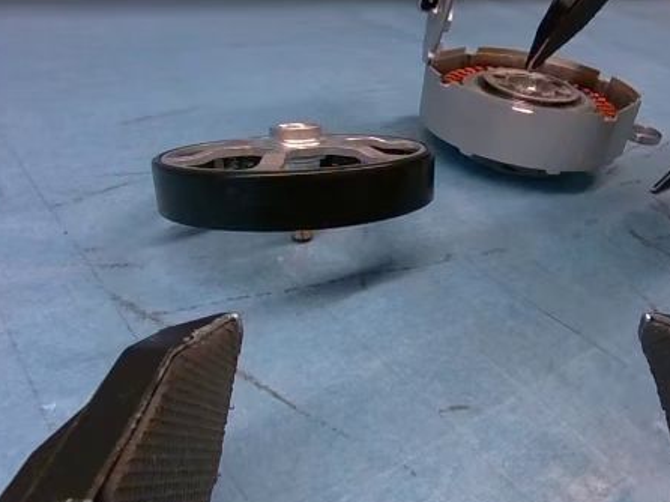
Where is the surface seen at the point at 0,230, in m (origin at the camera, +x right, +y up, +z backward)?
(-0.098, 0.006, -0.185)

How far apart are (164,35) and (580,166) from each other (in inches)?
10.28

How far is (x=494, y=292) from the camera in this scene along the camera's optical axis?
0.174 metres

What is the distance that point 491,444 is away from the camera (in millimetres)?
126

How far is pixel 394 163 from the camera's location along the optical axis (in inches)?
6.15

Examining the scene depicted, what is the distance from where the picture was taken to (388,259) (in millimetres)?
185

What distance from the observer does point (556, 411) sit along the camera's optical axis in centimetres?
13.5

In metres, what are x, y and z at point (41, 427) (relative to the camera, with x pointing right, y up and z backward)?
(-0.059, -0.036, -0.124)

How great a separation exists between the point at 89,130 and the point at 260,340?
0.146m

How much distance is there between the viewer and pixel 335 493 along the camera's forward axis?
114 mm

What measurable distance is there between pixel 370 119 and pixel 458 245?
11.2 centimetres

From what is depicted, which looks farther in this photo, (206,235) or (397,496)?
(206,235)

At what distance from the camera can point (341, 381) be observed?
0.140 meters

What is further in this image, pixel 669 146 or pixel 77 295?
pixel 669 146

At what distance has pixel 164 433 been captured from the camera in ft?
0.238

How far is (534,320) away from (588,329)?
0.016 metres

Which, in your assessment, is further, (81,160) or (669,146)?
(669,146)

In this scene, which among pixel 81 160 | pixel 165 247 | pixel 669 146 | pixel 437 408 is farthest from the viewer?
pixel 669 146

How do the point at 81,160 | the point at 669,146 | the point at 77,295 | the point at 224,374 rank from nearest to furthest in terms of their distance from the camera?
the point at 224,374, the point at 77,295, the point at 81,160, the point at 669,146

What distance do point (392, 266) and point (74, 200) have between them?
0.106 meters

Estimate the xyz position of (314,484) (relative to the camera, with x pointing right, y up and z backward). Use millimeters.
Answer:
(-4, -46, -115)

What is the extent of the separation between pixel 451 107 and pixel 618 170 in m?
0.086

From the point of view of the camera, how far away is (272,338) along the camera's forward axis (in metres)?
0.151
